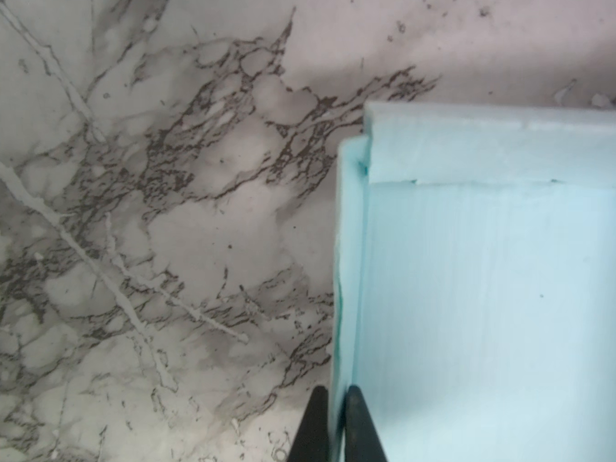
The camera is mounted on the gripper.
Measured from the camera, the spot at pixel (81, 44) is 13.8cm away.
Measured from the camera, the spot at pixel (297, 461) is 6.5cm away.
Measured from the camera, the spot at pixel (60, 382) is 15.1cm away.
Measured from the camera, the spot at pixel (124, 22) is 13.2cm away.
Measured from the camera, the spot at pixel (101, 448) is 14.8cm away.
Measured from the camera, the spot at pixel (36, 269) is 15.1cm away.
